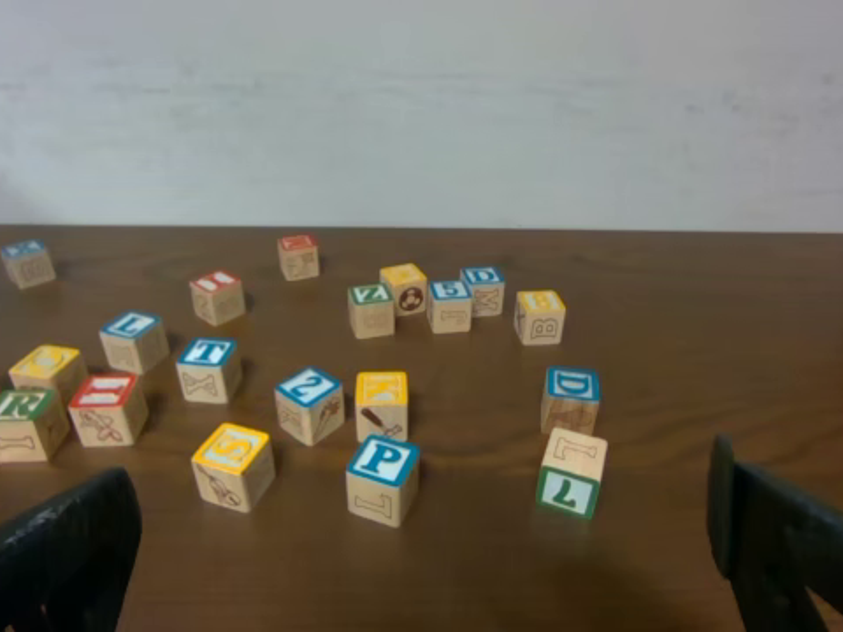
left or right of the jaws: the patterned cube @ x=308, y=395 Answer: Left
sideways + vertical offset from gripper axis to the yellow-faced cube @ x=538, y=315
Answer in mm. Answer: Right by 87 millimeters, then down by 106 millimeters
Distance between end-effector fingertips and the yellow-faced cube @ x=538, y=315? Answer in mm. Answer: 344 millimeters
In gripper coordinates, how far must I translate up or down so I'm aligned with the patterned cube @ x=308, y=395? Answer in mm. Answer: Down by 111 millimeters
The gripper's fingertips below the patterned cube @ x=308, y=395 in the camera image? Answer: Yes
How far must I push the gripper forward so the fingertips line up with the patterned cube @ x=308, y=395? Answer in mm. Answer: 211 millimeters
